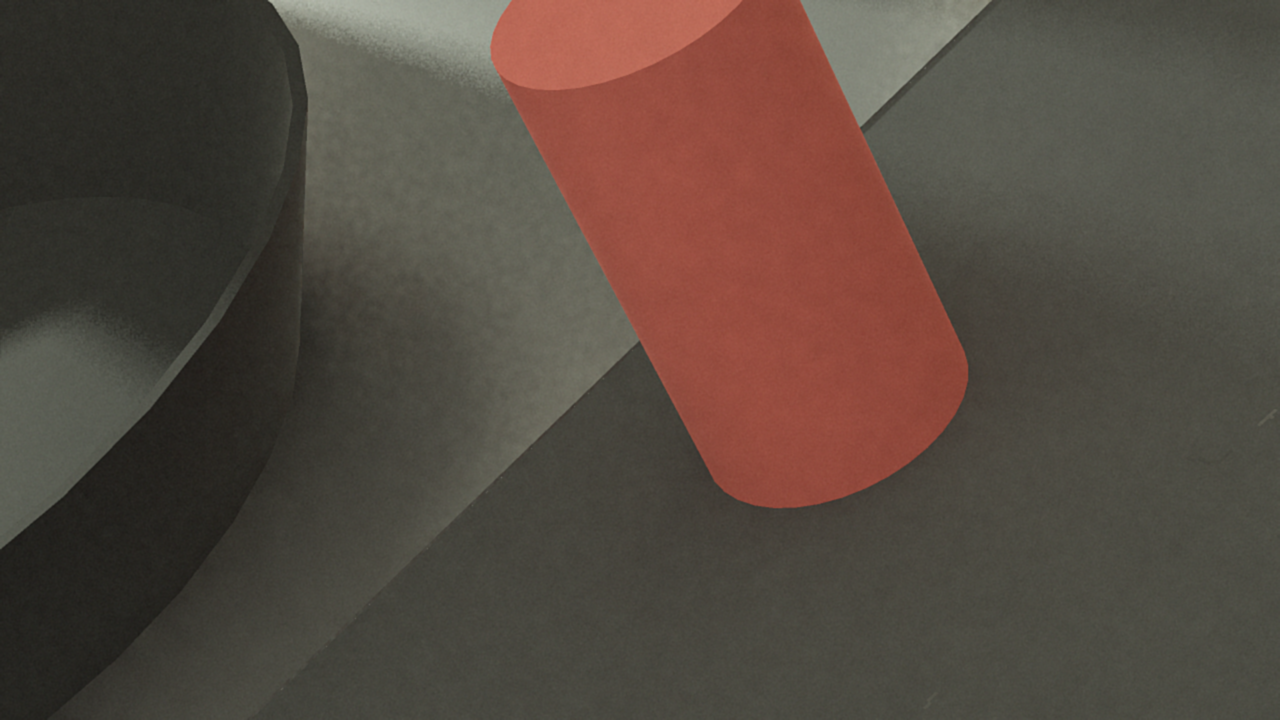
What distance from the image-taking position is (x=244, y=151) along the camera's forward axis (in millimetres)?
678

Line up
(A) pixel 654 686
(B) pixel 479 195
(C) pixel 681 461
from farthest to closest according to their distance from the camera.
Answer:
(B) pixel 479 195 → (C) pixel 681 461 → (A) pixel 654 686

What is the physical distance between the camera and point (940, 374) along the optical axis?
55.5 centimetres

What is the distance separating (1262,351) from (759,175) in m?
0.082

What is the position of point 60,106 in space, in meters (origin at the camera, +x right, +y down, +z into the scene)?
(-0.117, -0.051, 0.725)

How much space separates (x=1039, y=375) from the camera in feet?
1.829

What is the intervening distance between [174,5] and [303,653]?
167 millimetres

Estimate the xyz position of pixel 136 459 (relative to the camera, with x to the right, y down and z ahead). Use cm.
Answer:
(-8.1, 1.6, 57.3)

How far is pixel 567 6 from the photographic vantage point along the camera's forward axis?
532 millimetres

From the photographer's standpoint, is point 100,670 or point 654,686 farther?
point 100,670

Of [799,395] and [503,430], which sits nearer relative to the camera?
[799,395]

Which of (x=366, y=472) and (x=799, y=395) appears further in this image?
(x=366, y=472)

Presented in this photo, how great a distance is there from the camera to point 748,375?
54.1cm

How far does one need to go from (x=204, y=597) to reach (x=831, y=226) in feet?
0.454

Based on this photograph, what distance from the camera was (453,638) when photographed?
0.568 meters

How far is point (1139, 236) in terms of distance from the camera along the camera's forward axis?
0.575 m

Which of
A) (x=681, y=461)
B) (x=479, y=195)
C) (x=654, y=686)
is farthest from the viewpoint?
(x=479, y=195)

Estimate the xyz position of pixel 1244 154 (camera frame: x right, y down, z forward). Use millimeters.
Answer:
(98, -33, 581)

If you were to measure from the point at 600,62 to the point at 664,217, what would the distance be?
2.5 centimetres

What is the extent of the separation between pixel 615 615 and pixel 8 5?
23.9 centimetres

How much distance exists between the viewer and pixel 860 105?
0.639 meters

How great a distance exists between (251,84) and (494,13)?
7.1 cm

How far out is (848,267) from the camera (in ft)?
1.760
